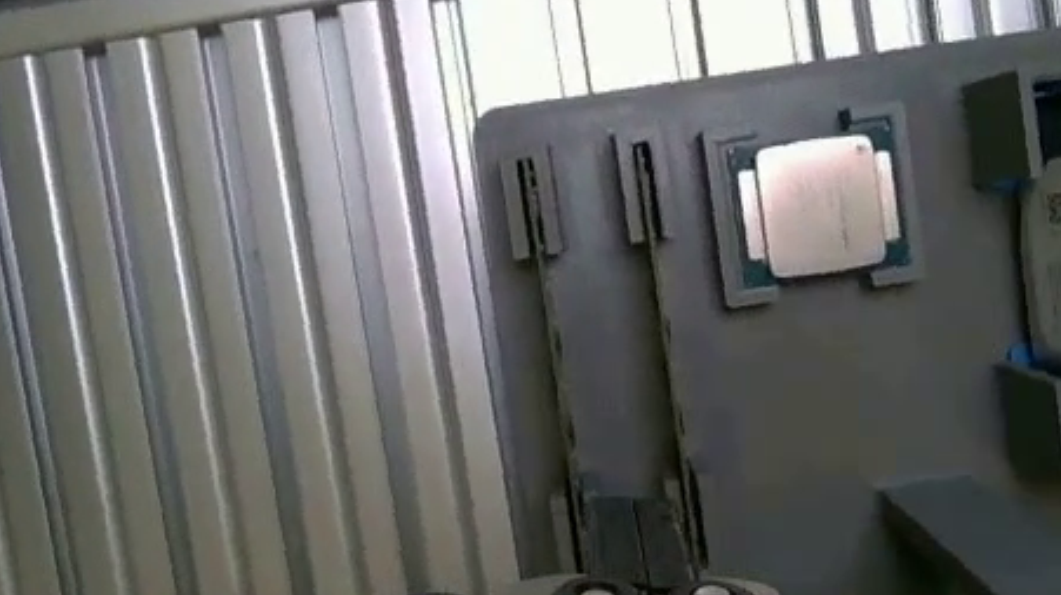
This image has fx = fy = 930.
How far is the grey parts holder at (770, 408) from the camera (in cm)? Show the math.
True size ≈ 17.5 cm
Opposite edges: (498, 359), (1019, 317)
Size in pixels = √((1019 − 498)² + (359 − 317)²) = 523 px
Depth = focal length × true size ÷ size in pixels = 930 × 17.5 ÷ 523 = 31.1 cm
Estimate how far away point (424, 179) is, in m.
0.318
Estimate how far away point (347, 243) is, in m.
0.320
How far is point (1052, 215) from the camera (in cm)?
27.9
